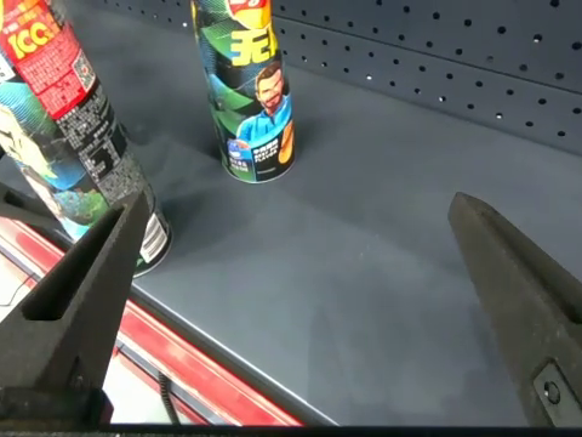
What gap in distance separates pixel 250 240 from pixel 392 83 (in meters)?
0.212

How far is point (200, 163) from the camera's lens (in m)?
0.340

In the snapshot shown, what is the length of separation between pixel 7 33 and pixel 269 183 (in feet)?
0.673

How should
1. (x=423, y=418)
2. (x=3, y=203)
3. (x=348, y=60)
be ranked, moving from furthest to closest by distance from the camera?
(x=348, y=60), (x=3, y=203), (x=423, y=418)

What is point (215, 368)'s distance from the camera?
236 mm

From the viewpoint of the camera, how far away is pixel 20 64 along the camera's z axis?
14.7cm

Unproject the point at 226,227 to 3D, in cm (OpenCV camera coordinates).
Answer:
(-4.9, 0.7, 29.4)

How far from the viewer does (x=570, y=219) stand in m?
0.296

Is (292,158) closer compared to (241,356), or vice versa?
(241,356)

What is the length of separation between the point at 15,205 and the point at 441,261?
0.305 meters

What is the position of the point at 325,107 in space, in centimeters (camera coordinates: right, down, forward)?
(3.2, -10.5, 37.9)

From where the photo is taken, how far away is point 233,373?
0.765 ft

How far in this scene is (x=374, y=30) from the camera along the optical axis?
354mm

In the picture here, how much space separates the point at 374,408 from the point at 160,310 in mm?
144

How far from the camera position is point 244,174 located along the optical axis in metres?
0.316

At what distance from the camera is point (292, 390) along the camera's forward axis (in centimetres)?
22.2

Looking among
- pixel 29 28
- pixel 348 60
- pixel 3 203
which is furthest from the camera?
pixel 348 60

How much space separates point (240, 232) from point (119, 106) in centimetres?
21.8

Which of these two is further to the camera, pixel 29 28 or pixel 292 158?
pixel 292 158

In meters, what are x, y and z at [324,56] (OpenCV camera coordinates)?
(0.032, -0.161, 0.396)

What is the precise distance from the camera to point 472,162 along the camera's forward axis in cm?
33.2

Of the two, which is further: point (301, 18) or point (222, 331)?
point (301, 18)

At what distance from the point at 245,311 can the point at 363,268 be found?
0.273 feet
